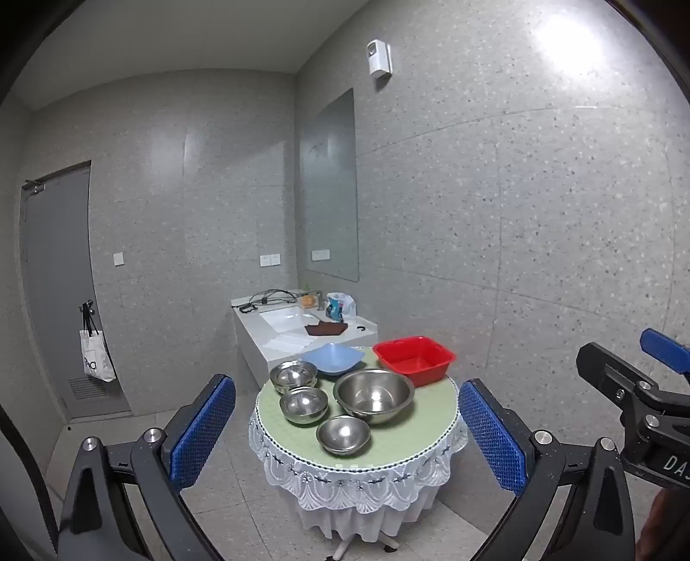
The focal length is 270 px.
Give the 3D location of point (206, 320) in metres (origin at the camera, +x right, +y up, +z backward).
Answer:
(-1.132, -0.177, -1.950)

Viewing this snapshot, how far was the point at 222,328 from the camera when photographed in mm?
2032

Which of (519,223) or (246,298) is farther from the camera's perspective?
(246,298)

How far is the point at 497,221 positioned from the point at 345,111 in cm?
114.9

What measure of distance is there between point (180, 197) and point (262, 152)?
771 mm

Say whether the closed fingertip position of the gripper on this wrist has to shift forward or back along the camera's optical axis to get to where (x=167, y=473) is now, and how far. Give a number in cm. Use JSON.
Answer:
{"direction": "back", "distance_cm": 7.7}

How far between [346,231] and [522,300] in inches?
42.25

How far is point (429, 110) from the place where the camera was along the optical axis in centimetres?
82.9

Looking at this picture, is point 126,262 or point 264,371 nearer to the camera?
point 264,371

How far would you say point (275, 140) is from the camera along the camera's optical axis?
6.321ft

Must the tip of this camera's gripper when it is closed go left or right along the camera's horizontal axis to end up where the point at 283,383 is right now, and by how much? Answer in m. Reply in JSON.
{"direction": "left", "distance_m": 0.178}

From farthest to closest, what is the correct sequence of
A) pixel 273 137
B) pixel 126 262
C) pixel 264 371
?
pixel 273 137, pixel 126 262, pixel 264 371

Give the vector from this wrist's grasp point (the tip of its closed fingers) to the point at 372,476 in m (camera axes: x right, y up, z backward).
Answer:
(0.055, -0.334, -0.332)

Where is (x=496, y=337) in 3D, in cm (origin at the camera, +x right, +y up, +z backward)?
(51.9, -13.1, -80.4)

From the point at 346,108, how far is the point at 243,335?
1574 mm

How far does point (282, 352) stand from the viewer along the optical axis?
3.958 feet

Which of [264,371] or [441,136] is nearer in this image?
[441,136]

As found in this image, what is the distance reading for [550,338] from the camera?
0.621 m

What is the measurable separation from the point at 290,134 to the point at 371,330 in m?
1.814

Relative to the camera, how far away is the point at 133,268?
1544mm

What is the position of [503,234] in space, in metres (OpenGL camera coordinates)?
(0.502, 0.205, -0.724)

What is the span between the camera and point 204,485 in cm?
114.3

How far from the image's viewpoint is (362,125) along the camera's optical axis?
1204mm

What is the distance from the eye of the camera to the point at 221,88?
1.539 meters

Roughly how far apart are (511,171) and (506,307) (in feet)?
1.448

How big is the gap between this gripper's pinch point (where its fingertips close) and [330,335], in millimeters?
1278

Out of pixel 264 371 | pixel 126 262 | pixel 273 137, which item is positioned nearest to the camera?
pixel 264 371
